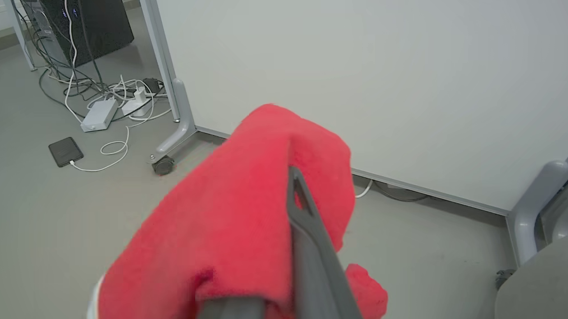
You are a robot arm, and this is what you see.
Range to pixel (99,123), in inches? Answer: 41.9 inches
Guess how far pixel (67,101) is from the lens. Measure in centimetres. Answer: 125.1 centimetres
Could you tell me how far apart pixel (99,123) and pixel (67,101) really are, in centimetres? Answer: 36.8 centimetres
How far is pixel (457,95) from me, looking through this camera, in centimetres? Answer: 52.9 centimetres
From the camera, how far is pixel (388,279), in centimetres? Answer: 59.3 centimetres
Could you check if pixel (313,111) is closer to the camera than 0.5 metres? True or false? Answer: false
